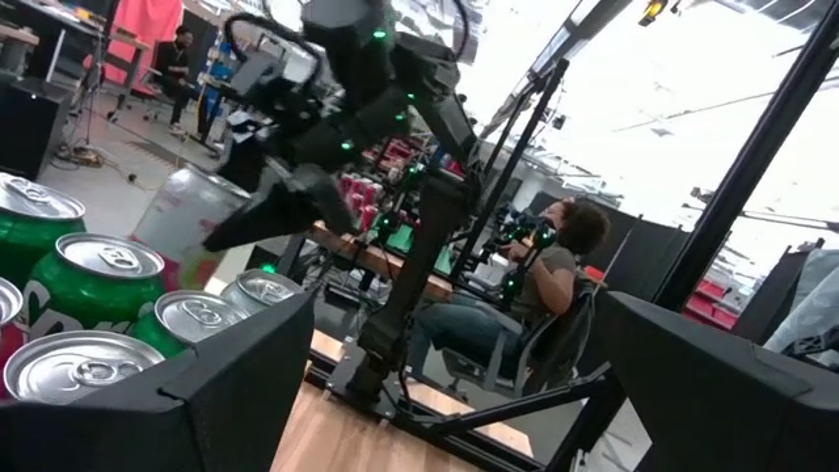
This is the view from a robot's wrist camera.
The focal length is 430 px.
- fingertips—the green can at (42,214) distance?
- 28.1 cm.
